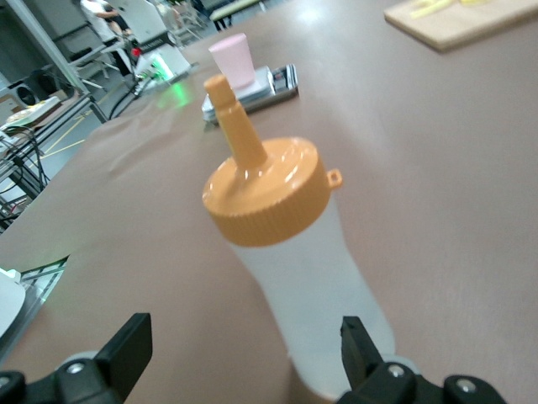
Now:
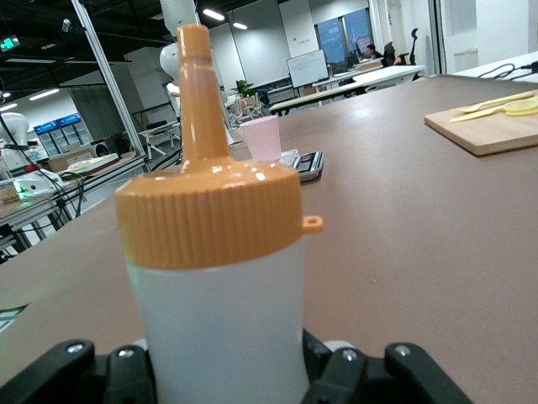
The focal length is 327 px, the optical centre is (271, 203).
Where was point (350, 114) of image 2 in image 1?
[303, 16]
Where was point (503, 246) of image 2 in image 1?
[470, 132]
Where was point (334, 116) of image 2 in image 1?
[287, 21]
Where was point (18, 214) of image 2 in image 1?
out of view
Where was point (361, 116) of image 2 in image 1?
[316, 17]
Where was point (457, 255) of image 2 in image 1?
[436, 146]
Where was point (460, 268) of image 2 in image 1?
[439, 156]
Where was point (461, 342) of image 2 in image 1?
[448, 208]
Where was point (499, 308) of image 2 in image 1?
[471, 180]
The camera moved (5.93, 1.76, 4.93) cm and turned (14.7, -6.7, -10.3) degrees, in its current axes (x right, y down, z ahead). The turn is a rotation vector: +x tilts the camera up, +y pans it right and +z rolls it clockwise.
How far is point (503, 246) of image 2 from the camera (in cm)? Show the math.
Same point in image 1: (470, 132)
Lens distortion: small
Corrected for the turn = (470, 132) rotated by (-14.7, 6.7, 10.3) degrees = (527, 257)
Parallax in x = 527 - 503 = 24 px
Pixels from centre = 527 - 271 = 256 px
Depth = (focal length · move right - pixels from centre · move ahead) / parallax = (327 · 5.93 - 256 · 4.93) / 24 = (1939.11 - 1262.08) / 24 = 677.03 / 24 = 28.2 cm
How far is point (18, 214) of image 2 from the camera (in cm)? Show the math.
Same point in image 1: out of view, so can't triangulate
Depth by eye ≈ 131.5 cm
